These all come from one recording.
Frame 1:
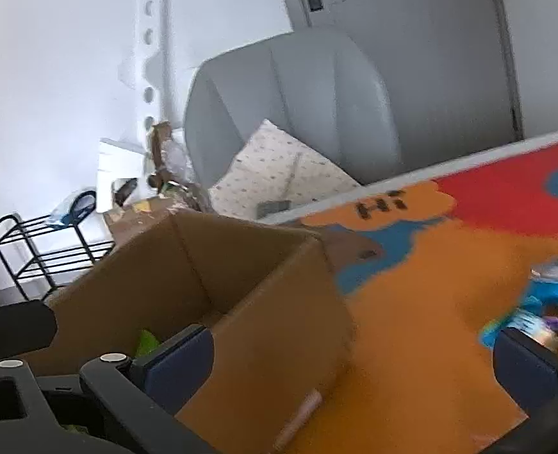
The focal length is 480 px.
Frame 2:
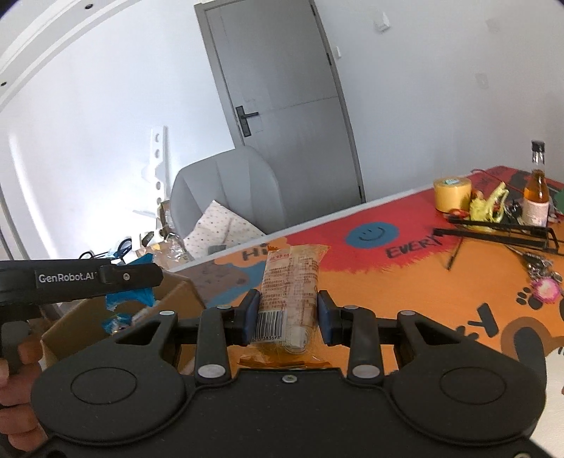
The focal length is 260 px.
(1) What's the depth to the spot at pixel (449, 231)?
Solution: Around 366 millimeters
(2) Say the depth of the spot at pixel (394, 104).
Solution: Around 1170 millimeters
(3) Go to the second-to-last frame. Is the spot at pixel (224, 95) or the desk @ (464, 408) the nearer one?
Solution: The desk @ (464, 408)
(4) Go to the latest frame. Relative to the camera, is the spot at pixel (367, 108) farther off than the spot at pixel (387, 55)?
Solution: Yep
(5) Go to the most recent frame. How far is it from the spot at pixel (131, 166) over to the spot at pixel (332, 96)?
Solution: Around 1634 millimeters
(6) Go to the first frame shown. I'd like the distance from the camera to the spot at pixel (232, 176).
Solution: Around 1068 millimeters
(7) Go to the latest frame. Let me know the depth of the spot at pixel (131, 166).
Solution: Around 1722 millimeters
